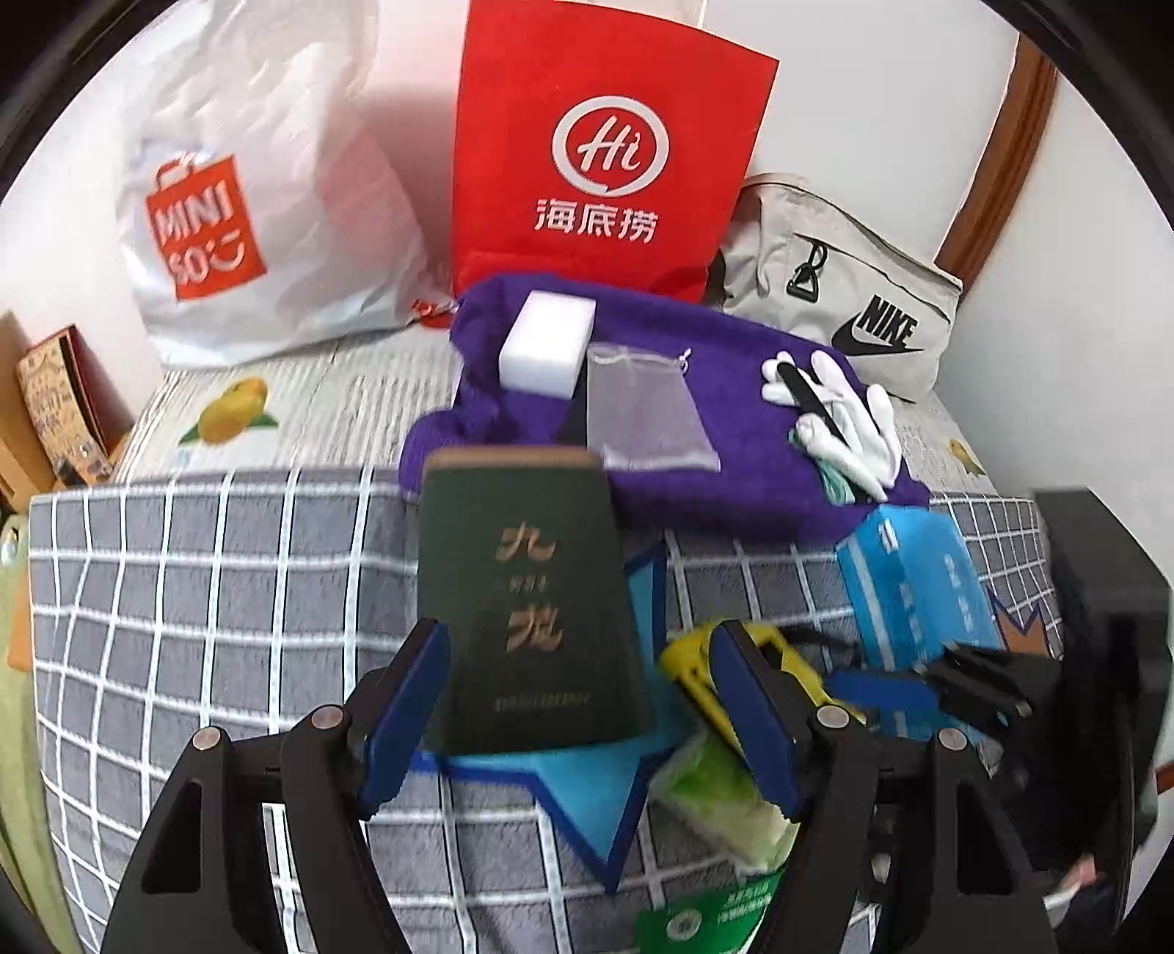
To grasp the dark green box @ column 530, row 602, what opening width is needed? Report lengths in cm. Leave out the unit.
7.6
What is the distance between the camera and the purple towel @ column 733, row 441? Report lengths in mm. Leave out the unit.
305
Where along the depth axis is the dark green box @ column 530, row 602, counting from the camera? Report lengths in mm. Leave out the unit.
153
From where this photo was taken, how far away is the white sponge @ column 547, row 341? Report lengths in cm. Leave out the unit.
27.9
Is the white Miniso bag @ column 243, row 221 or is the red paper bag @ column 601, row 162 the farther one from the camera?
red paper bag
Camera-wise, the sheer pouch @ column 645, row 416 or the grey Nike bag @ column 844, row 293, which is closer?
sheer pouch
